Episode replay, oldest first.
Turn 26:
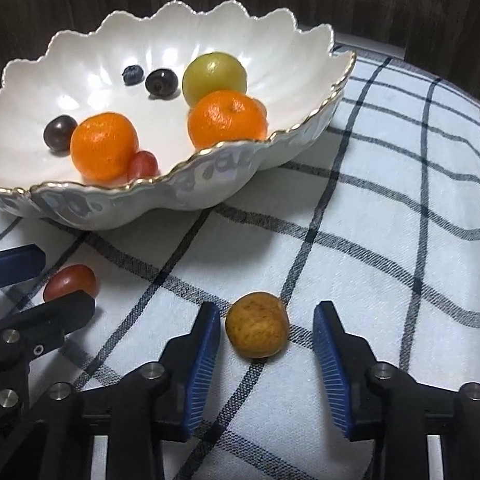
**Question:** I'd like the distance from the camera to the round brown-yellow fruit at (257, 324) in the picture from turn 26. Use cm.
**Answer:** Somewhere near 11.4 cm.

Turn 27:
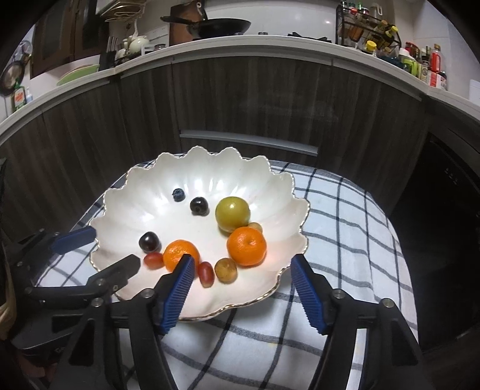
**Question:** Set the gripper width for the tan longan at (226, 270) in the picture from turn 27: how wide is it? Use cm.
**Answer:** Just about 2.5 cm.

